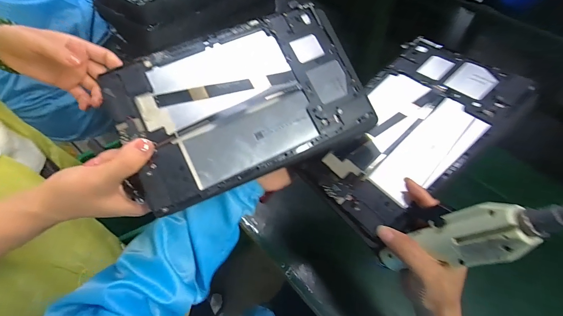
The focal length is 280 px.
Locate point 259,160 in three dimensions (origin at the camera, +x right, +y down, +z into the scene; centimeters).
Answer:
(-2.2, 0.3, 27.0)

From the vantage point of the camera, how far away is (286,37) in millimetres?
302

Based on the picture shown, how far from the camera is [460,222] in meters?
0.229

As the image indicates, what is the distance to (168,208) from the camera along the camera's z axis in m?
0.249

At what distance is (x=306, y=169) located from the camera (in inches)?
14.01

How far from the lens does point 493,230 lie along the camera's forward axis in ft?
0.670

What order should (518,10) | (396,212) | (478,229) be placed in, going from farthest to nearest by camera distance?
1. (518,10)
2. (396,212)
3. (478,229)

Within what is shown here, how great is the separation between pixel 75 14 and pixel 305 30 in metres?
0.723

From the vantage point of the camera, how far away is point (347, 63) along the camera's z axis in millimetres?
308

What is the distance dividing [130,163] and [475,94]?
366 millimetres

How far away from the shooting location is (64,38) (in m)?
0.333

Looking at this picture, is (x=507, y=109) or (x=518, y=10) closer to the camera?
(x=507, y=109)

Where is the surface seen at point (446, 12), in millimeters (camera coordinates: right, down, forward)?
(569, -502, 954)

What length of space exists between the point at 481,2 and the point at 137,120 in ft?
3.597

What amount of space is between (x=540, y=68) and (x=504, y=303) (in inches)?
31.76

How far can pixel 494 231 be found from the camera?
0.204m

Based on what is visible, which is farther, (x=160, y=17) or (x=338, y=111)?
(x=160, y=17)

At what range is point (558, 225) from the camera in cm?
17.8

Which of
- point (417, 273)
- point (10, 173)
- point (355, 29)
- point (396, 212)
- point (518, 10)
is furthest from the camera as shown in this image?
point (355, 29)

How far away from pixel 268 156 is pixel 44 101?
0.897m

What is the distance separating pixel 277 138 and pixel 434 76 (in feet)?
0.721

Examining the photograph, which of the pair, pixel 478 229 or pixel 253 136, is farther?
pixel 253 136

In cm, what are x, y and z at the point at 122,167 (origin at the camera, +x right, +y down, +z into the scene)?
(-13.7, 0.8, 23.9)
